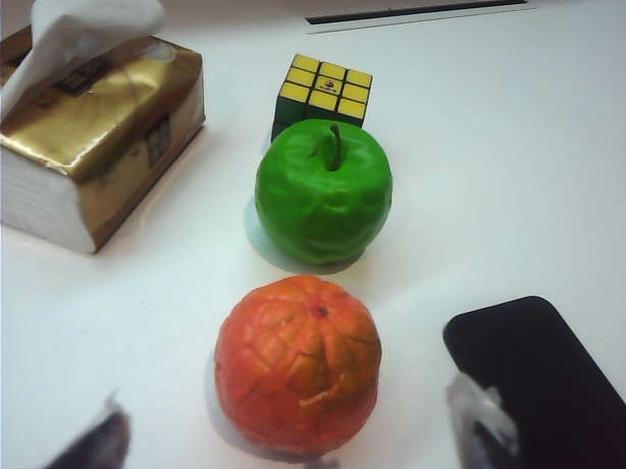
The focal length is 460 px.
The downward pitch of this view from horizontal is 48°.
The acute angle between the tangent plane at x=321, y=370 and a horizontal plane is 30°.
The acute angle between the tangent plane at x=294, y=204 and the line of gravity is 24°.
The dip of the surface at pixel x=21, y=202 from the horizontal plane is 86°.
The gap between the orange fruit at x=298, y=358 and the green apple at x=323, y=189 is 4.7 cm.
